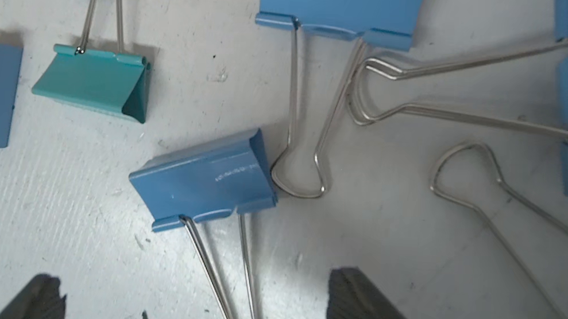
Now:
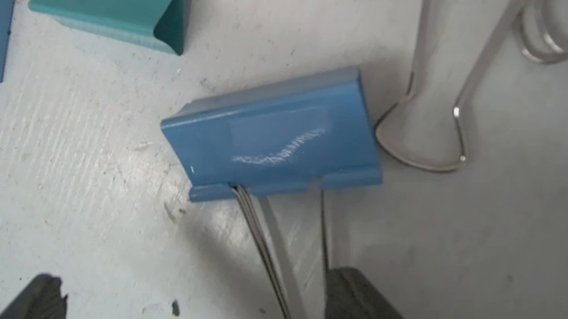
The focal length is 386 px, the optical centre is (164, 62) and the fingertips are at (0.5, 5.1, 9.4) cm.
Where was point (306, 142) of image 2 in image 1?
[229, 181]
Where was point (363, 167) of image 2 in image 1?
[265, 197]
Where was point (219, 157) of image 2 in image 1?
[172, 196]
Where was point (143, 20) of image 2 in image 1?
[115, 101]
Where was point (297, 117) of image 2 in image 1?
[223, 163]
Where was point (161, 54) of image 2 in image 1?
[129, 123]
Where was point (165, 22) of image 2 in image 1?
[130, 101]
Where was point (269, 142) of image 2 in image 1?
[206, 182]
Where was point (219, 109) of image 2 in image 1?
[171, 162]
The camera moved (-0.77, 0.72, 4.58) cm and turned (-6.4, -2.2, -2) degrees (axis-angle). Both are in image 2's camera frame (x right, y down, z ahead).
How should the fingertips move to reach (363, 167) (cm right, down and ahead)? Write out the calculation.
Match in image 1: (265, 197)
Lens distortion: small
With the camera's turn undone = (265, 197) rotated by (6.4, 2.2, 2) degrees = (274, 155)
Disparity in x = 274 - 363 = -89 px
Pixels from centre = 274 - 164 = 110 px
Depth = (focal length · move right - pixels from centre · move ahead) / disparity = (386 · (-0.77) - 110 · 4.58) / (-89) = (-297.22 - 503.8) / (-89) = -801.02 / (-89) = 9.0 cm
Right of the camera ≈ 4.6 cm
Down from the camera ≈ 2.3 cm
From the fingertips = (right, down, depth) - fingertips = (4.6, 2.3, 9.0) - (0.5, 5.1, 9.4) = (4.1, -2.8, -0.4) cm
Between the fingers? no
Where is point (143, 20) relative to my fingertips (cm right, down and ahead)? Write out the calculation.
Match in image 1: (115, 101)
Lens distortion: small, but non-square pixels can throw off triangulation
Depth ≈ 10.5 cm
Right of the camera = (x - centre x) · depth / focal length = (143 - 164) · 10.5 / 386 = -0.6 cm
Down from the camera = (y - centre y) · depth / focal length = (20 - 62) · 10.5 / 386 = -1.1 cm
From the fingertips = (right, down, depth) - fingertips = (-0.6, -1.1, 10.5) - (0.5, 5.1, 9.4) = (-1.1, -6.2, 1.1) cm
Between the fingers? no
